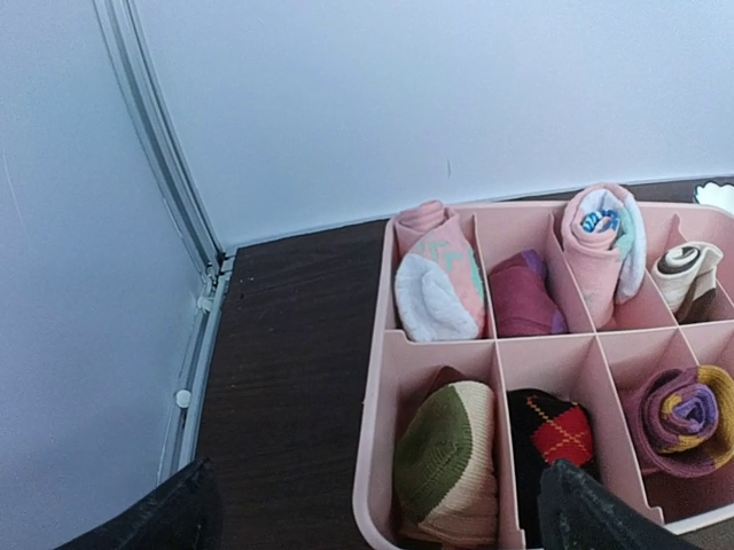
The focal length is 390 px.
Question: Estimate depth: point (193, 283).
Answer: 41.6 cm

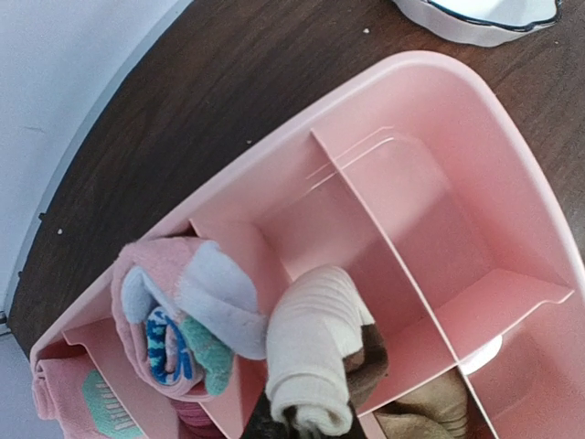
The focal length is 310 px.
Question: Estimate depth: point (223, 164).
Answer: 19.8 cm

